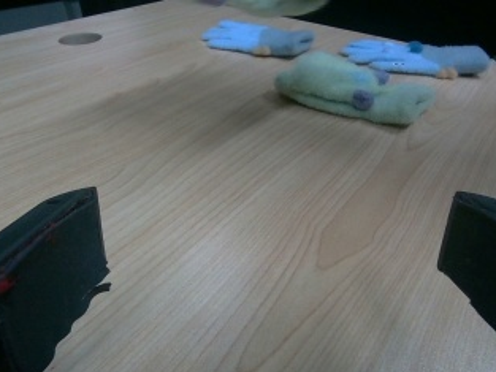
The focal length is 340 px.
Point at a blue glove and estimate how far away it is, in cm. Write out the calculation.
Pixel: (259, 40)
Endpoints: (205, 33), (309, 46)
Size in pixels = √((309 − 205)² + (46 − 33)²) = 105 px
True size ≈ 12.5 cm
Distance = focal length × true size ÷ size in pixels = 340 × 12.5 ÷ 105 = 40.5 cm
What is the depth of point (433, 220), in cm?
18.1
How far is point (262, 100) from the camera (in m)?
0.288
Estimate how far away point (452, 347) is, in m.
0.129
